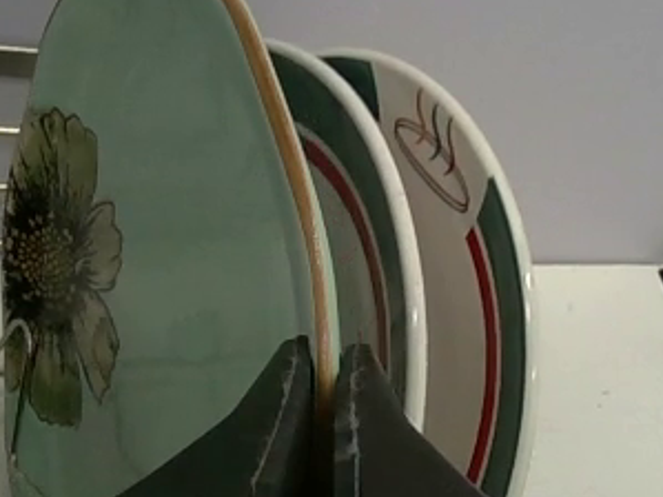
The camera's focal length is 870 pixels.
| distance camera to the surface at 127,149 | 21.1 centimeters |
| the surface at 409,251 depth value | 19.0 centimeters |
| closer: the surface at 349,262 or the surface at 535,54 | the surface at 349,262 |
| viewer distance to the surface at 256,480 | 8.7 centimeters |
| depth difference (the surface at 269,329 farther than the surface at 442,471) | 7.4 centimeters |
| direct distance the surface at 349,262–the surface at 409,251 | 2.7 centimeters |
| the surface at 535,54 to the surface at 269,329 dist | 24.3 centimeters |
